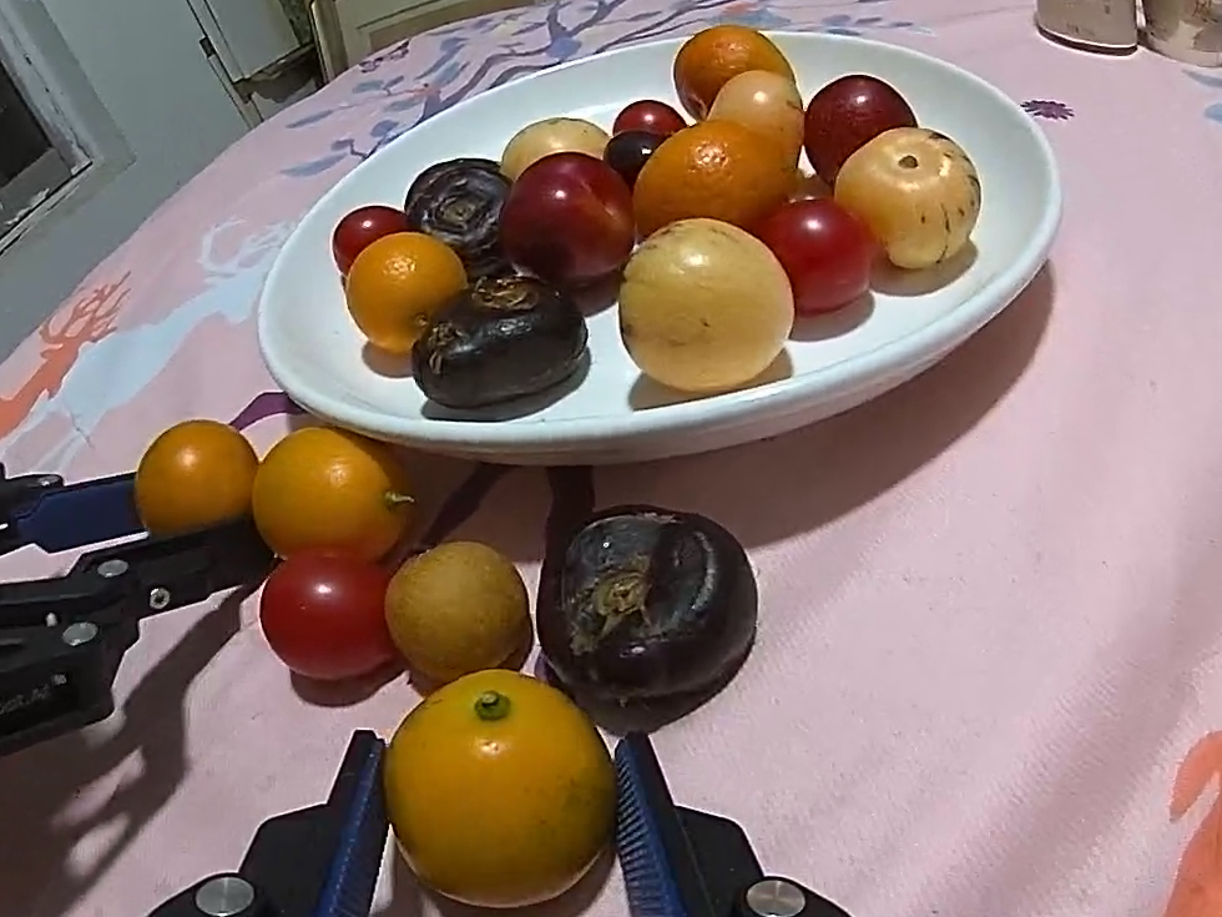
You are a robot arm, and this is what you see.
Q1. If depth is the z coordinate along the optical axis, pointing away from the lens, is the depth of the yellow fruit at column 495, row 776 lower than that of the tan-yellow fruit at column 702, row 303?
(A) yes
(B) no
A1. A

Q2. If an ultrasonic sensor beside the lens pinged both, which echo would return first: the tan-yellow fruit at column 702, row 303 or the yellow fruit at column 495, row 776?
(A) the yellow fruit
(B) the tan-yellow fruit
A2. A

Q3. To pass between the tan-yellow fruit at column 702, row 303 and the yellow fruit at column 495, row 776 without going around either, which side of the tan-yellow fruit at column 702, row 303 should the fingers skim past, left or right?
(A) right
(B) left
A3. B

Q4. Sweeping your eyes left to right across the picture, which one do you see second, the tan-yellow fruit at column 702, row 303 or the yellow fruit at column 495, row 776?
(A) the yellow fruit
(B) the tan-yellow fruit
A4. B

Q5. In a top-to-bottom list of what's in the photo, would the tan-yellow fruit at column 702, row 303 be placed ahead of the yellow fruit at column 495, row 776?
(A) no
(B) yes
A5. B

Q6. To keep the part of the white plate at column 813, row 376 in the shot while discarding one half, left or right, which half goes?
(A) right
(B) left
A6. B

